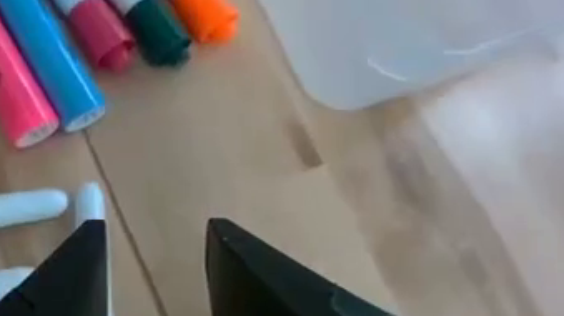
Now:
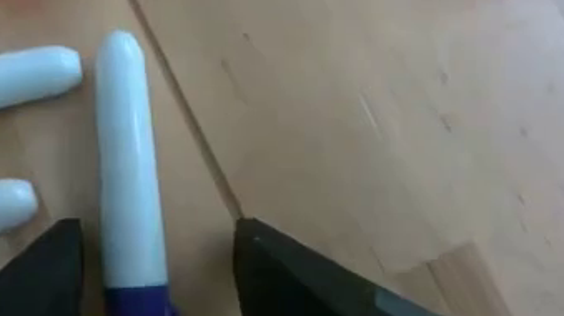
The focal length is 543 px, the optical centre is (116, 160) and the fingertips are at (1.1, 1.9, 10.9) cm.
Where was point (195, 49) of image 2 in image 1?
[132, 193]
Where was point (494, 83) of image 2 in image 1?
[299, 221]
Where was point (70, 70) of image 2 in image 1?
[61, 203]
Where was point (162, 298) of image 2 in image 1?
out of view
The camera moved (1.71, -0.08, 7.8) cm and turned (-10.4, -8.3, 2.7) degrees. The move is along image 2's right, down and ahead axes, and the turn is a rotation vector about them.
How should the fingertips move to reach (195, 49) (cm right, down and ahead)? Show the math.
Match in image 1: (132, 193)
Lens distortion: small
Without the rotation = (132, 193) rotated by (10.4, 8.3, -2.7) degrees = (211, 91)
Parallax in y = 91 − 49 = 42 px
Pixels from centre = 91 − 160 = -69 px
Depth = (focal length × move down − pixels from centre × move ahead) ÷ parallax = (543 × (-0.08) − (-69) × 7.8) ÷ 42 = (-43.44 − (-538.2)) ÷ 42 = 494.76 ÷ 42 = 11.8 cm
Right of the camera = (x − centre x) × depth ÷ focal length = (195 − 116) × 11.8 ÷ 543 = 1.7 cm
Down from the camera = (y − centre y) × depth ÷ focal length = (49 − 160) × 11.8 ÷ 543 = -2.4 cm
Offset = (right, down, depth) − fingertips = (1.7, -2.4, 11.8) − (1.1, 1.9, 10.9) = (0.6, -4.3, 0.9) cm
Between the fingers? no
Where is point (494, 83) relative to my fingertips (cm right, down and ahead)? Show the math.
Match in image 1: (299, 221)
Lens distortion: small
Without the rotation = (299, 221) rotated by (10.4, 8.3, -2.7) degrees = (392, 112)
Parallax in x = 392 − 494 = -102 px
Pixels from centre = 392 − 116 = 276 px
Depth = (focal length × move right − pixels from centre × move ahead) ÷ parallax = (543 × 1.71 − 276 × 7.8) ÷ (-102) = (928.53 − 2152.8) ÷ (-102) = -1224.27 ÷ (-102) = 12.0 cm
Right of the camera = (x − centre x) × depth ÷ focal length = (494 − 116) × 12.0 ÷ 543 = 8.4 cm
Down from the camera = (y − centre y) × depth ÷ focal length = (83 − 160) × 12.0 ÷ 543 = -1.7 cm
Offset = (right, down, depth) − fingertips = (8.4, -1.7, 12.0) − (1.1, 1.9, 10.9) = (7.3, -3.6, 1.1) cm
Between the fingers? no
